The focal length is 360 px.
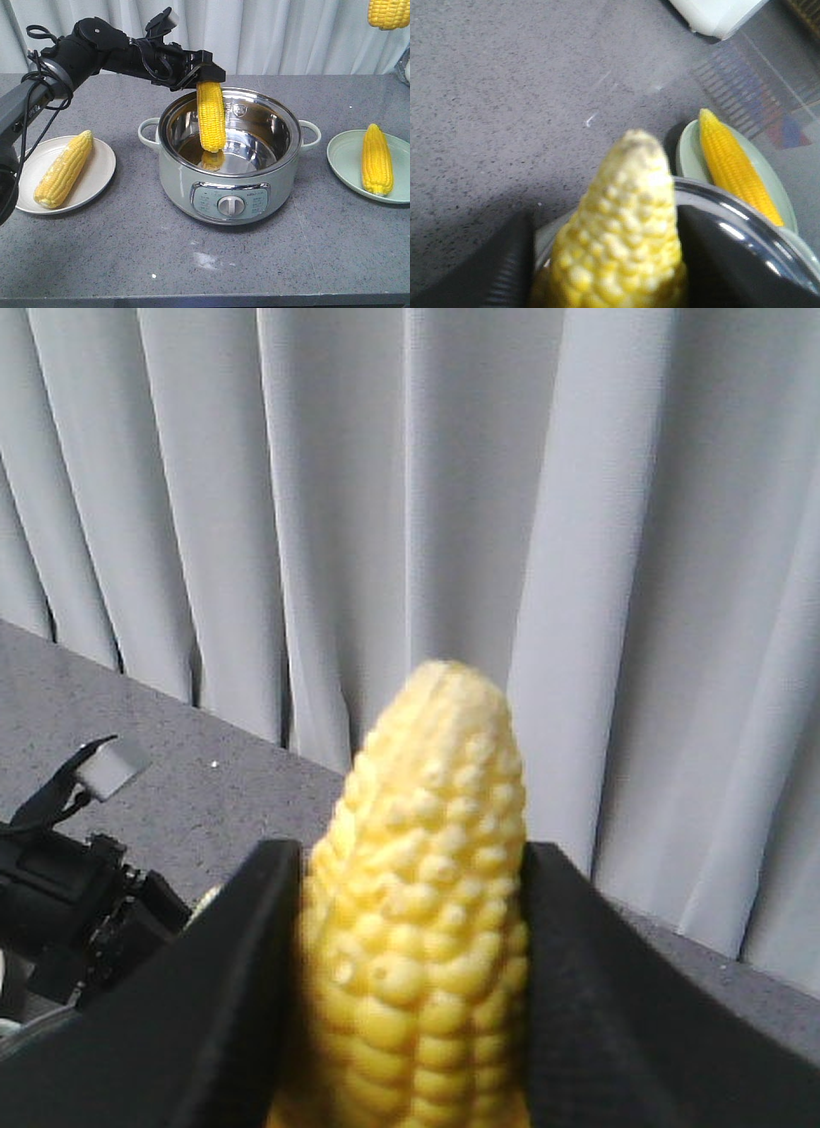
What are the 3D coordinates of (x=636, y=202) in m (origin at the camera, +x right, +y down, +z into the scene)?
(0.005, 0.012, 0.090)

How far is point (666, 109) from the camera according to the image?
47.6cm

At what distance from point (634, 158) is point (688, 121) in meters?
0.414

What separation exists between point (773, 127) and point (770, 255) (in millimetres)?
478

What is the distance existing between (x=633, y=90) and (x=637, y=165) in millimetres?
369

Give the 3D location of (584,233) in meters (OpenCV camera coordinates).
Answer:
(-0.008, 0.020, 0.091)

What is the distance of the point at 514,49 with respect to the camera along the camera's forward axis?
36.0 cm

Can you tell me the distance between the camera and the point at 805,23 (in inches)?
44.93

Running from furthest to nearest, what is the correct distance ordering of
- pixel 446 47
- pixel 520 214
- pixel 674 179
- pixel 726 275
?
pixel 446 47
pixel 674 179
pixel 520 214
pixel 726 275

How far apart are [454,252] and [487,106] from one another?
0.418 feet

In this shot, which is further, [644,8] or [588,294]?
[644,8]

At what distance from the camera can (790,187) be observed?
58.1 cm

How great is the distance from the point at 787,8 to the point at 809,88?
1.306 ft

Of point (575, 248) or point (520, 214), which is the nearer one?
point (575, 248)

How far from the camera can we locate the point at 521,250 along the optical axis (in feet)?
0.317

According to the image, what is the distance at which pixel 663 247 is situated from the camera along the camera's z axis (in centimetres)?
9.3

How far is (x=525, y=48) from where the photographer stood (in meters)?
0.371

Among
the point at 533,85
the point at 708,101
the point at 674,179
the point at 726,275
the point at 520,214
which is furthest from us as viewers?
the point at 708,101

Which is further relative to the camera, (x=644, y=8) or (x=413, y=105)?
(x=644, y=8)

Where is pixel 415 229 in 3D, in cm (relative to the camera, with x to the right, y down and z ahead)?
(-12.8, 4.8, 23.1)

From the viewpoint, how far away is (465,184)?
0.265m

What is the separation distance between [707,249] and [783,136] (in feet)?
2.105

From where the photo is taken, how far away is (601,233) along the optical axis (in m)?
0.090
